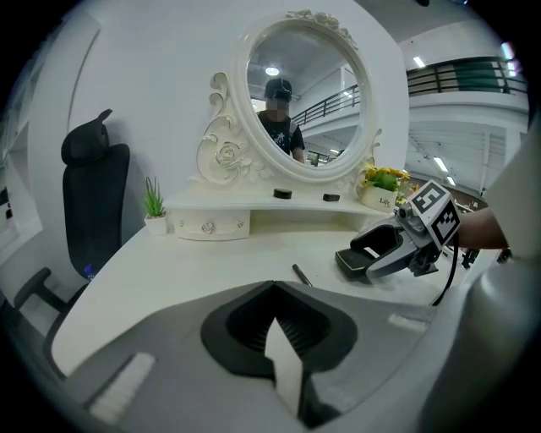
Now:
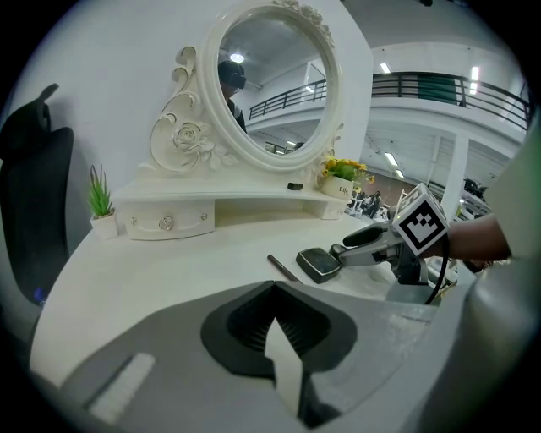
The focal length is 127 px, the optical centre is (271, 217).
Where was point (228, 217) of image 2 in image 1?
[265, 226]
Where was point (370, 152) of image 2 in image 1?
[418, 157]
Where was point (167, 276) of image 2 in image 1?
[202, 270]
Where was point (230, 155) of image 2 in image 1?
[266, 169]
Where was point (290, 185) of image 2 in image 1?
[325, 197]
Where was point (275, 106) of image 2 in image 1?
[315, 115]
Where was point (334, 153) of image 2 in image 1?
[374, 161]
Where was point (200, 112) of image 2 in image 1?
[238, 131]
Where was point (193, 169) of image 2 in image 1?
[234, 182]
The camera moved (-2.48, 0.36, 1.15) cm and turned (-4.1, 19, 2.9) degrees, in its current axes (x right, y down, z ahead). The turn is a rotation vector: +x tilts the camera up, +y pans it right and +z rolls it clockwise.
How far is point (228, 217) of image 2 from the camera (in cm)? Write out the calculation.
In image 1: (265, 226)
Lens distortion: small
Without the rotation = (265, 226) rotated by (4.1, -19, -2.9) degrees = (221, 219)
Disparity in x = 221 - 228 = -7 px, too small to triangulate
Depth by eye ≈ 33.0 cm
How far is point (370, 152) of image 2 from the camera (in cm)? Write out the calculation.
In image 1: (418, 157)
Lens distortion: too large to triangulate
Depth by eye ≈ 346.5 cm
